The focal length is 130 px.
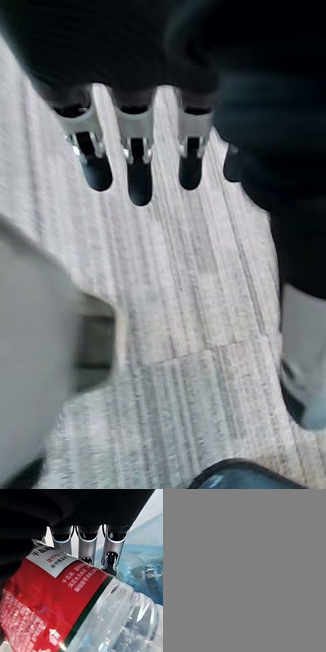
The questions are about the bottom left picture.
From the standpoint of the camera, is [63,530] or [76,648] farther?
[63,530]

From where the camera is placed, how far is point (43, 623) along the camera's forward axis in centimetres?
7.0

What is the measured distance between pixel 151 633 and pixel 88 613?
0.114 ft

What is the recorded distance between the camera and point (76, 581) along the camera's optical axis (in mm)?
77

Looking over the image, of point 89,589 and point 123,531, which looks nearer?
point 89,589

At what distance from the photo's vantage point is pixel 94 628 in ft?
0.230

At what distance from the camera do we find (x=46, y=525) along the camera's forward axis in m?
0.063

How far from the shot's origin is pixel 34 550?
88 millimetres

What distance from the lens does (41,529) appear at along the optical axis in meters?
0.060

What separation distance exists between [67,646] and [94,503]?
0.233 feet

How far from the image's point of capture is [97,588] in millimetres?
76

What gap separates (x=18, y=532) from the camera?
5.3 centimetres

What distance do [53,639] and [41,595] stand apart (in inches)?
0.92

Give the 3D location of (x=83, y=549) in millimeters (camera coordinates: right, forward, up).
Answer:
(2, 149, 23)

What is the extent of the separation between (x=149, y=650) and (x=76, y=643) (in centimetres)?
3.7

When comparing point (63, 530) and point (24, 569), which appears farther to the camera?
point (63, 530)

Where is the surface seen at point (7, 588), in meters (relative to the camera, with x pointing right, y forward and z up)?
(-0.042, 0.075, -0.010)

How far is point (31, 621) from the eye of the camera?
2.82 inches

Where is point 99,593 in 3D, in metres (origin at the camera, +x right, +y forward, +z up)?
(0.010, 0.075, -0.013)
